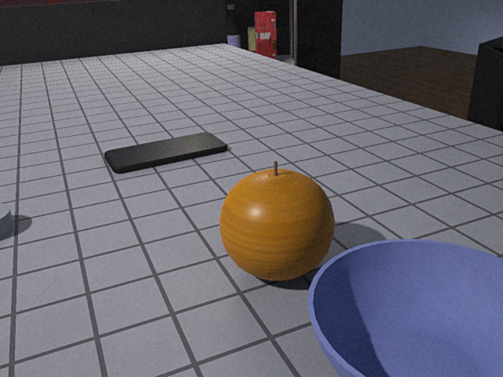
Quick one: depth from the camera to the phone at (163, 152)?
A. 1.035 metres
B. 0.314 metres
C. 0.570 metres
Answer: C. 0.570 metres
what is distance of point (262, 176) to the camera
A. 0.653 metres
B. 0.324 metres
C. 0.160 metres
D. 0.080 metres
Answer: B. 0.324 metres
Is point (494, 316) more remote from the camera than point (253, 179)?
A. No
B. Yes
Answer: A. No
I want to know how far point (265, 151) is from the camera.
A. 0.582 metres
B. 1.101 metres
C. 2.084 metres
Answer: A. 0.582 metres
